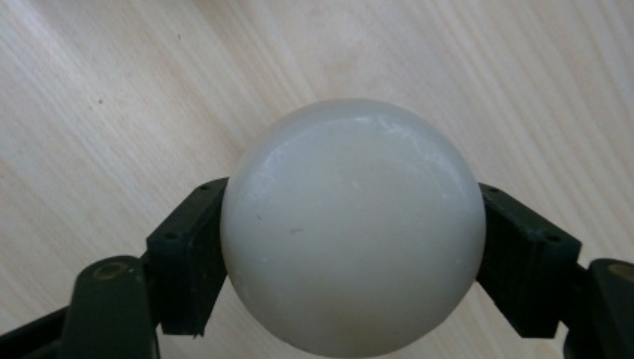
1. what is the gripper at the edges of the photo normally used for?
grabbing and holding things
2. How far apart, point to point, are the pale wood-grain bench at (112, 97) and the spot at pixel (259, 115) in centimetres? Return JSON.
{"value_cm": 6.2}
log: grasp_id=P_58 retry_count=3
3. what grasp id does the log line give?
P_58
4. Tell me: the spot at pixel (166, 48) or the spot at pixel (565, 229), which is nearer the camera? Return JSON.
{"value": "spot at pixel (166, 48)"}
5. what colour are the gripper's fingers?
black
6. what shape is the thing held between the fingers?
it looks round, like a ball or a disc.
